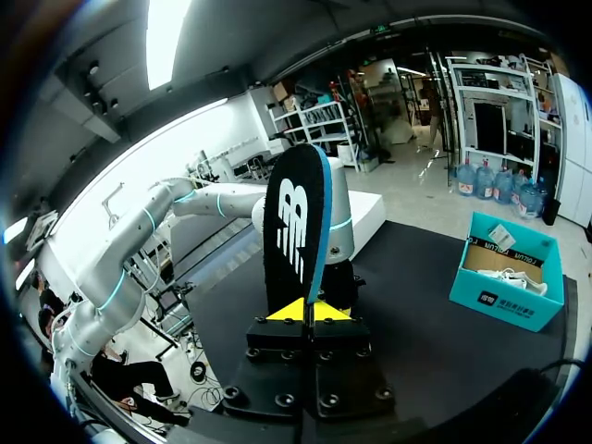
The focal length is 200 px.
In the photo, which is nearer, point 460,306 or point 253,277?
point 460,306

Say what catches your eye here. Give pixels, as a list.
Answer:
- shoebox [504,296]
- insole [294,232]

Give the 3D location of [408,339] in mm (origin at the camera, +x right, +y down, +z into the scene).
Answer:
(277, 314, 432)

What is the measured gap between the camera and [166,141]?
3.236 meters

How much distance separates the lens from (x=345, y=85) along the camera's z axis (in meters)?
2.667

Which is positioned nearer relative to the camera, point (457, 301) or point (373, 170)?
point (457, 301)

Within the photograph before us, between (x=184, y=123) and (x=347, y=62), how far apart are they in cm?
381.1

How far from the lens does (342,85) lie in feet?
8.736

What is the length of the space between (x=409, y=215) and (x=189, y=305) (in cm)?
224.9

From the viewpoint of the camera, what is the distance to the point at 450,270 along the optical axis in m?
0.543

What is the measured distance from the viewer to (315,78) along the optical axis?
277.2 cm

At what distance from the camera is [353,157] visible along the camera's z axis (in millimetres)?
3453

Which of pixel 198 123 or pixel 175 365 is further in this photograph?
pixel 198 123

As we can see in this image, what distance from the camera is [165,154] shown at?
3.289 m

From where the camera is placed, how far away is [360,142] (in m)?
3.301

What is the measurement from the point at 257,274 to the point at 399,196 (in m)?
2.243

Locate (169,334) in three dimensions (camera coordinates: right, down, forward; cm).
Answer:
(-149.6, 113.9, 143.5)

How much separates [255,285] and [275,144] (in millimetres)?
3353
